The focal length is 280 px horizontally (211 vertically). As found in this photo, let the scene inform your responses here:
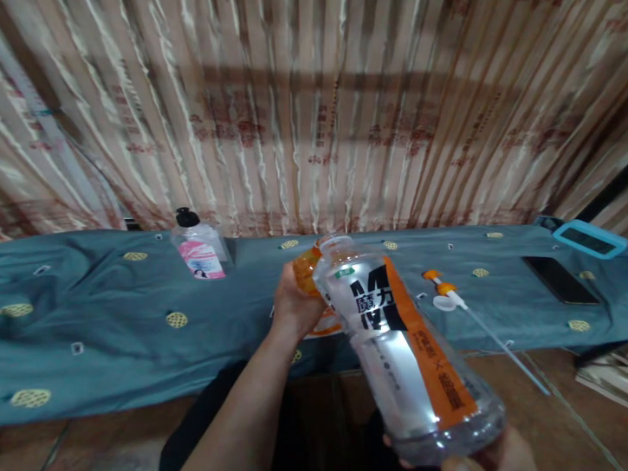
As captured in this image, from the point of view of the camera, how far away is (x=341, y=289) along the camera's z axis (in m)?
0.25

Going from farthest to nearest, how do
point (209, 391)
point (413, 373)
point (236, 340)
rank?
point (236, 340)
point (209, 391)
point (413, 373)

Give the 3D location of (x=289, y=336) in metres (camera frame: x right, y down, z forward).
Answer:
(-0.025, 0.148, 0.329)

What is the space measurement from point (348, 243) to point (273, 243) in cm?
36.3

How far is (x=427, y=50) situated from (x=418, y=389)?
974 mm

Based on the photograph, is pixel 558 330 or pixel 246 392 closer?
pixel 246 392

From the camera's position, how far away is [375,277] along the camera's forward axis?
0.816ft

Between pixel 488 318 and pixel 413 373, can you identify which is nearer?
pixel 413 373

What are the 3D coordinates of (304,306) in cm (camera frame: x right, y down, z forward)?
(-0.9, 11.1, 34.9)

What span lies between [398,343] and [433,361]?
0.090 feet

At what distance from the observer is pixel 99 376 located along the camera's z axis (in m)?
0.44

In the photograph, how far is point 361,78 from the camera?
76.0 cm

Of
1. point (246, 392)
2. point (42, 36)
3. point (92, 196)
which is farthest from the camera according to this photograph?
point (92, 196)

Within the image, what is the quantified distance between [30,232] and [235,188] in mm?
799

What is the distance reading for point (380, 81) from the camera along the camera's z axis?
748 mm

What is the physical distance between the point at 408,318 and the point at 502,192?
1.24 metres

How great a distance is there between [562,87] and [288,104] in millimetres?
954

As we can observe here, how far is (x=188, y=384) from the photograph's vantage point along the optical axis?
441 mm

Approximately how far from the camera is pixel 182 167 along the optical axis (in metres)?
1.00

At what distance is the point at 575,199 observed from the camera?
1.00m

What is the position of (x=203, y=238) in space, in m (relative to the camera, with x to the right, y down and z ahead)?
(-0.191, 0.005, 0.512)

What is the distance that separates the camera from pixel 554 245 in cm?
68.9

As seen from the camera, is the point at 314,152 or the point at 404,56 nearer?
the point at 404,56
